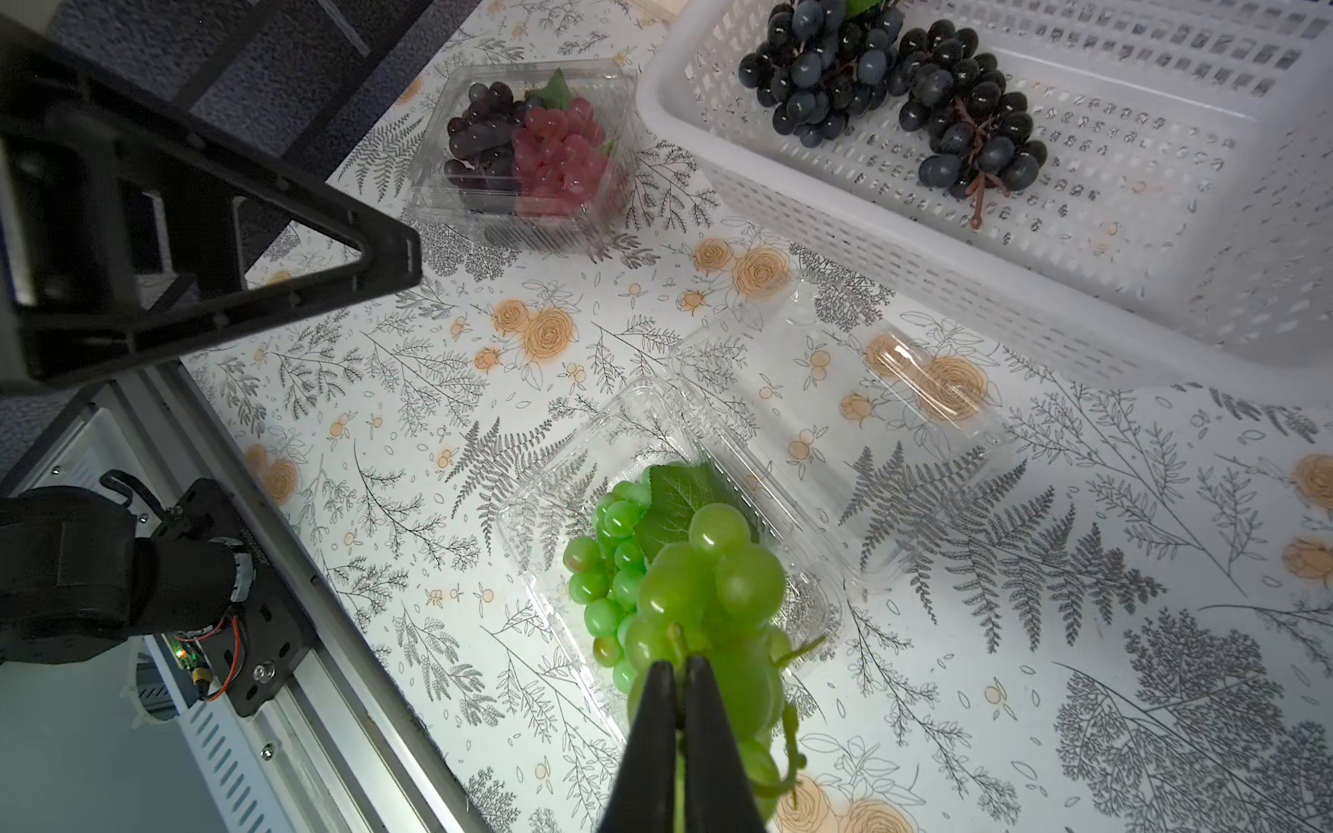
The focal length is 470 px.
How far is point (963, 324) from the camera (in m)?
0.292
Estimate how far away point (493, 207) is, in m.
0.355
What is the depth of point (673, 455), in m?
0.321
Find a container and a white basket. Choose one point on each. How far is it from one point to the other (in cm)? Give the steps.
Container: at (705, 414), depth ~ 32.4 cm
White basket: at (1145, 273), depth ~ 27.7 cm
Offset across the image ~ 27.0 cm
Depth offset = 32.4 - 27.7 = 4.7 cm
Distance = sqrt(offset across the image**2 + depth offset**2) = sqrt(27.0**2 + 4.7**2) = 27.4 cm
